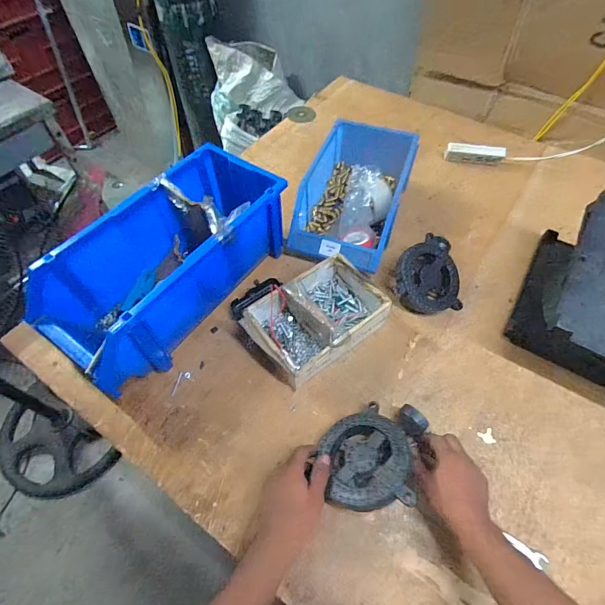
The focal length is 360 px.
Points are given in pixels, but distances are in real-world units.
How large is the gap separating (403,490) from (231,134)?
1.124 metres

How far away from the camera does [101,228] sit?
1.984ft

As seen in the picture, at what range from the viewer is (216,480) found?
21.19 inches

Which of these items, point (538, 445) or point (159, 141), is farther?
point (159, 141)

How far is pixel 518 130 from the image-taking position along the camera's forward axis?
100.0 cm

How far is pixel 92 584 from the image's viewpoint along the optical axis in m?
1.113

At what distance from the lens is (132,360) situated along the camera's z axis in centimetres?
55.1

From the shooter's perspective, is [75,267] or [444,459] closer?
[444,459]

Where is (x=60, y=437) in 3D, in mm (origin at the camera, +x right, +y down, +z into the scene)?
(-887, 493, 1304)

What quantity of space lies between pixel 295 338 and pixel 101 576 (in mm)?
1116

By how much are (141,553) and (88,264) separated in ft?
3.428

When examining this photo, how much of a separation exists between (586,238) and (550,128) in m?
0.543

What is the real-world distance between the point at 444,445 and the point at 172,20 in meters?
1.533

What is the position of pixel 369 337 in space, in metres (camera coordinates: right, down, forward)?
(0.124, 0.064, 0.658)

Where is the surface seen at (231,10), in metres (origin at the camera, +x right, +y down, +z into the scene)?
(-0.238, -0.983, 1.198)

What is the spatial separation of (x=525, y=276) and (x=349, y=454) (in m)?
0.524

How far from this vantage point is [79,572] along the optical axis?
1.130 metres

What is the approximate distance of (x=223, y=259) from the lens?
25.27 inches

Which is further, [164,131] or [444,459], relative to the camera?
[164,131]

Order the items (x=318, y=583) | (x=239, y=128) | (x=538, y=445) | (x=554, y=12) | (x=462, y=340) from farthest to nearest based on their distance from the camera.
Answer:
(x=239, y=128) > (x=554, y=12) > (x=462, y=340) > (x=538, y=445) > (x=318, y=583)

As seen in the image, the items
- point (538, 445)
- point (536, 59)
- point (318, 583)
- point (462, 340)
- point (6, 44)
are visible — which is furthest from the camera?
point (6, 44)

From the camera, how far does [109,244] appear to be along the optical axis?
629mm

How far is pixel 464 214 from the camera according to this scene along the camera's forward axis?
845 mm
